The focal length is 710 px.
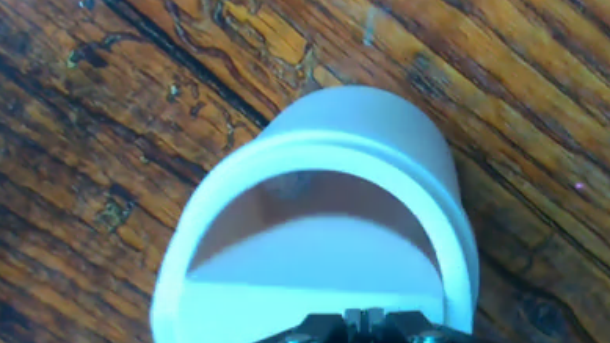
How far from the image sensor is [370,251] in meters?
0.302

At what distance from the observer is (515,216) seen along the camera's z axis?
432mm

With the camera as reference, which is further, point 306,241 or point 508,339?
point 508,339

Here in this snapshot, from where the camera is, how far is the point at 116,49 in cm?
44.3

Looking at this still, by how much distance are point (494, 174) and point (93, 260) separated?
0.269m

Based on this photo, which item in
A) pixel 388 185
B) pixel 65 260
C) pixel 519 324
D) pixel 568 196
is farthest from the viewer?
pixel 65 260

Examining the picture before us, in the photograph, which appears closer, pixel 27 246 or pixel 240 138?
pixel 240 138

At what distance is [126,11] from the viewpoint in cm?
43.5

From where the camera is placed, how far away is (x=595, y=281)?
17.16 inches

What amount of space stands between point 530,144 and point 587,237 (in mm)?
70

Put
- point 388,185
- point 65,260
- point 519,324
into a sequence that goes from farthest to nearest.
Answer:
point 65,260 > point 519,324 > point 388,185

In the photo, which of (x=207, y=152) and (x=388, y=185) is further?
(x=207, y=152)

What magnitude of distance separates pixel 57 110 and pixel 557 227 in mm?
321

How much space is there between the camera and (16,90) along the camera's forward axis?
46.2 cm

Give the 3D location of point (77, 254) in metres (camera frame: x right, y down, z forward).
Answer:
(-0.148, 0.054, 0.491)

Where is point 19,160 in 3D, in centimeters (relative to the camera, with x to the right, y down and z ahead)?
(-18.1, -0.8, 47.7)

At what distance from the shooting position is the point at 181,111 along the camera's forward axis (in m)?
0.449

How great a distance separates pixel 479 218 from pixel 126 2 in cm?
25.2

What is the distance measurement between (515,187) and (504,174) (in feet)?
0.035

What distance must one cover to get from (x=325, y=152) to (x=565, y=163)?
7.75 inches

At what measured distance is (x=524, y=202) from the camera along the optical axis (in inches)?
16.87

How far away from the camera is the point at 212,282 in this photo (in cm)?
29.6

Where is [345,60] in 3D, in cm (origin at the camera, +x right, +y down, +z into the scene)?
(2.4, -6.7, 42.1)
